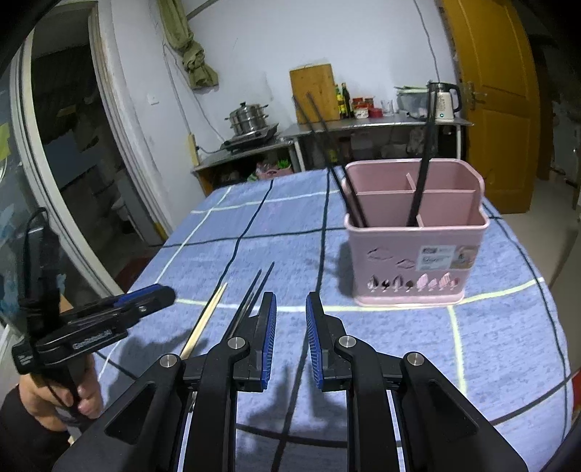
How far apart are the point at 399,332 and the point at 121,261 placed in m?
2.710

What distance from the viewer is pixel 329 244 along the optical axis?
13.66 inches

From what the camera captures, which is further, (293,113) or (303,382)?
(293,113)

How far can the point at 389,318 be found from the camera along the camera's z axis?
22.1 cm

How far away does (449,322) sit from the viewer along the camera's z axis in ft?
0.616

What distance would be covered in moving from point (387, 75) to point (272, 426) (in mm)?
1802

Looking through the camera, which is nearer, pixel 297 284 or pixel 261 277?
pixel 297 284

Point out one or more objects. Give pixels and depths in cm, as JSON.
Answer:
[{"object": "kettle", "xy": [445, 101], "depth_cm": 79.8}, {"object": "pink utensil holder", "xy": [414, 261], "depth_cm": 19.2}]

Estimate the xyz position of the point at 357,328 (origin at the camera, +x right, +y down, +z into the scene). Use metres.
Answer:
(0.076, 0.091, 0.224)

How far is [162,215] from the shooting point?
127.2 centimetres

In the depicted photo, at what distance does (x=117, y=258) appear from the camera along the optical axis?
6.978 ft

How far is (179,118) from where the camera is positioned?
1.218m

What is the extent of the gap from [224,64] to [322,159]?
1.114 metres

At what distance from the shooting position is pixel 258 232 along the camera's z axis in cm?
43.7

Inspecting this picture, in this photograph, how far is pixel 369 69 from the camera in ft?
3.684

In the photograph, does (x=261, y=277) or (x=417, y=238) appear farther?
(x=261, y=277)

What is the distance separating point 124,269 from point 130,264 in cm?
9.6

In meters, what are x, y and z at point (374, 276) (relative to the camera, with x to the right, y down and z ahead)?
(0.090, 0.033, 0.220)
